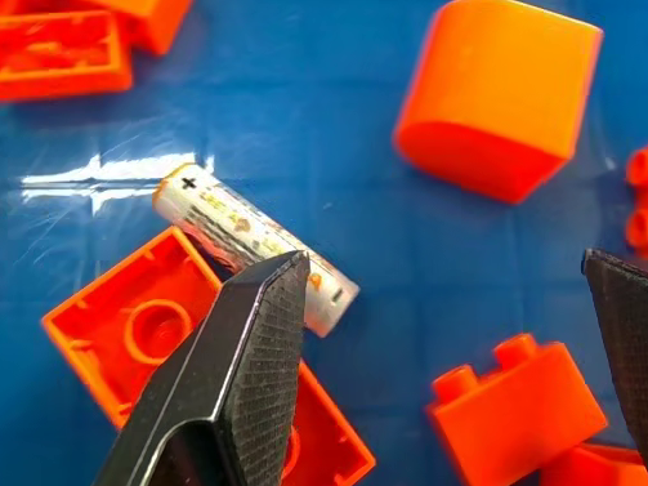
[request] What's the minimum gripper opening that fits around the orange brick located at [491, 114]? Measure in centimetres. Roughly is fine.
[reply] 4 cm
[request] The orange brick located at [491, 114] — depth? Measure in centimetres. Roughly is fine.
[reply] 10 cm
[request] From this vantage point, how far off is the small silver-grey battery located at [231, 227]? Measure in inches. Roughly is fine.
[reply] 4 in
